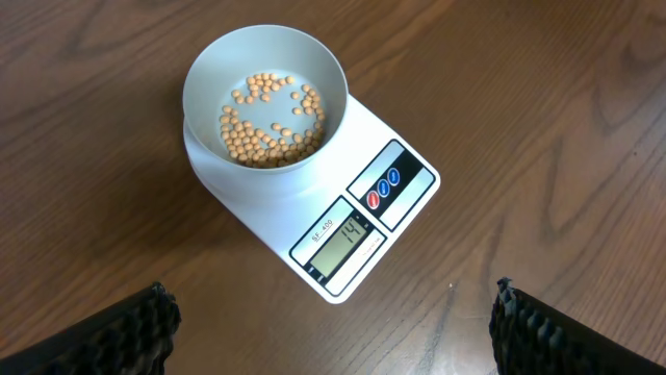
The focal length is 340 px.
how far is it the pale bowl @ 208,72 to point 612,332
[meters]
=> 0.412 m
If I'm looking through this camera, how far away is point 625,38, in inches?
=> 15.4 in
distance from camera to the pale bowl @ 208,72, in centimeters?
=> 26.0 cm
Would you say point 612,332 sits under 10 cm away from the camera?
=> no
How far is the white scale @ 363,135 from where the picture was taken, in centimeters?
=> 31.0 cm
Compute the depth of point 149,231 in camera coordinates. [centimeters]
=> 29.6 cm
